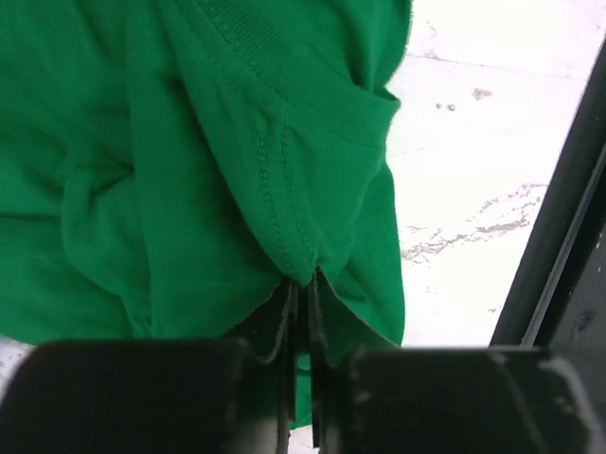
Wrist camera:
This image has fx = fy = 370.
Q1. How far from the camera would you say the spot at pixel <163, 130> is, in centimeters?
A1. The depth is 12.0 centimeters.

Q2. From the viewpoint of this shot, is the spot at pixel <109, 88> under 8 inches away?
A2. Yes.

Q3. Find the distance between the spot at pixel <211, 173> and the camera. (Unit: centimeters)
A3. Looks like 12.7 centimeters.

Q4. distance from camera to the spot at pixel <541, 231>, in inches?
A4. Maybe 7.8 inches.

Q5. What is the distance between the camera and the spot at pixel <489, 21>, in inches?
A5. I'd estimate 6.3 inches.

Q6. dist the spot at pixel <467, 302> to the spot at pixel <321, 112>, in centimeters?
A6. approx 15.0 centimeters

